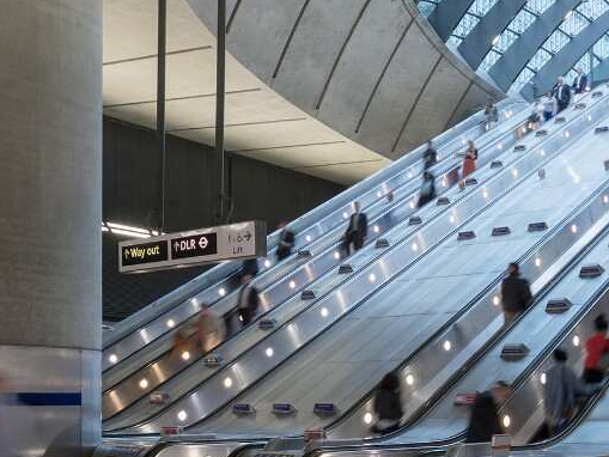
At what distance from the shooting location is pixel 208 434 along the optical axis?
14.1 m

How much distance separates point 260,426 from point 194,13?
797 centimetres

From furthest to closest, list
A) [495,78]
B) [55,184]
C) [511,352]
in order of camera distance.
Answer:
1. [495,78]
2. [511,352]
3. [55,184]

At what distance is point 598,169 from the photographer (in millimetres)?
23865

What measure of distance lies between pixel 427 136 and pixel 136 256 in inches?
939

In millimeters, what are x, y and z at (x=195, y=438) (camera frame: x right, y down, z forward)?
(-1122, 2188, 12446)

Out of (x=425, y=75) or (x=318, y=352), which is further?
(x=425, y=75)

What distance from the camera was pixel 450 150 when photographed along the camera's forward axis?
3102 cm

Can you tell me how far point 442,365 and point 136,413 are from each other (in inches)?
172

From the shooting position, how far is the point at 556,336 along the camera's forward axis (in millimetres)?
14043

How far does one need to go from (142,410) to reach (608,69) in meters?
39.8

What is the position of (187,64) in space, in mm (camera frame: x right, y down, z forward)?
(-2192, -3104, 22245)

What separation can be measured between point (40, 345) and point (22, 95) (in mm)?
2297

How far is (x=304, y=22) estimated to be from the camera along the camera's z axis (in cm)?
2720

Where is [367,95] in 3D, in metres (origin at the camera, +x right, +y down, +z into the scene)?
(1.70, -3.57, 31.16)

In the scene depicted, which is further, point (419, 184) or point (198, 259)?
point (419, 184)

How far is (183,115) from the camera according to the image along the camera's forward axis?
26498 millimetres

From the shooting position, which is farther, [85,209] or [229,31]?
[229,31]

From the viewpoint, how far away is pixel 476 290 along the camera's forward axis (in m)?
17.4

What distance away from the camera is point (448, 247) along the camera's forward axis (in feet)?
66.4

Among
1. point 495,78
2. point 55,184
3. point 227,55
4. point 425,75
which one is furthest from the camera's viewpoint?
point 495,78

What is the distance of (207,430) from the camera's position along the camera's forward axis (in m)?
15.1

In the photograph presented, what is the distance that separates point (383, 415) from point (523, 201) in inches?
383
